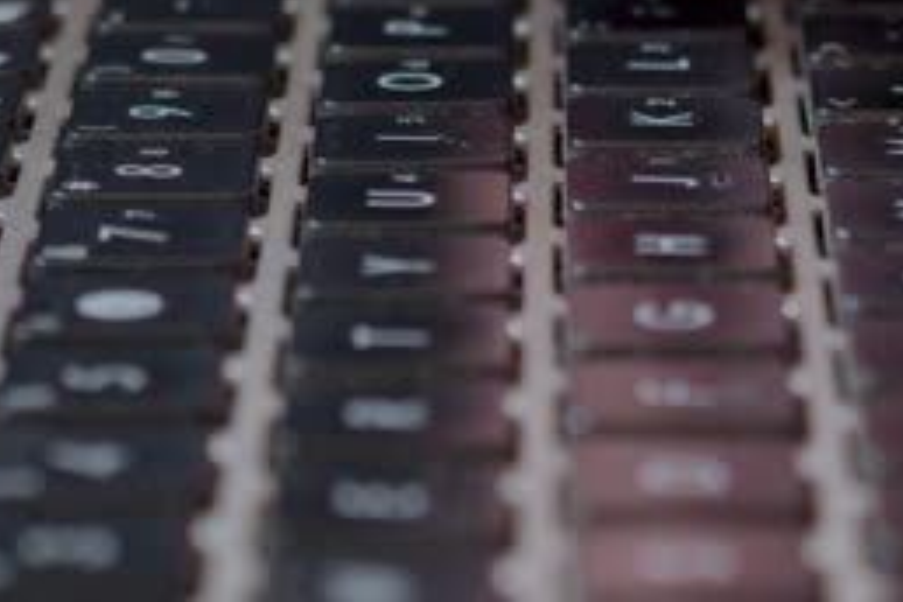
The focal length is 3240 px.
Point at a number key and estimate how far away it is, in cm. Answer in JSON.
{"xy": [145, 236], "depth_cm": 24.5}
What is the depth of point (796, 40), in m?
0.271
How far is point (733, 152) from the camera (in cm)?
25.3
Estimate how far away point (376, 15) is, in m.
0.274
